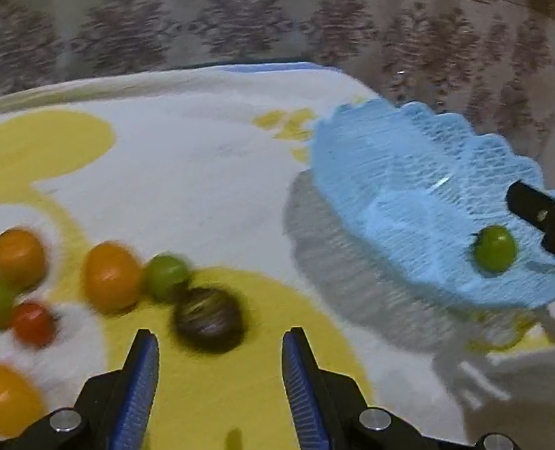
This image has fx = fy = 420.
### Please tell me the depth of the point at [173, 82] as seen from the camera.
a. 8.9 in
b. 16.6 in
b.

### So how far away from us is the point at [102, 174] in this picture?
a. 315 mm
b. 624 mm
a.

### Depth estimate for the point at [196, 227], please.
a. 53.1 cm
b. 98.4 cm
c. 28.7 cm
c.

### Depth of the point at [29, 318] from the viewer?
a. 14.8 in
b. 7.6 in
b.

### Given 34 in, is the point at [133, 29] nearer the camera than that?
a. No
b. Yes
b.

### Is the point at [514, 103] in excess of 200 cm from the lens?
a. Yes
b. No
b.

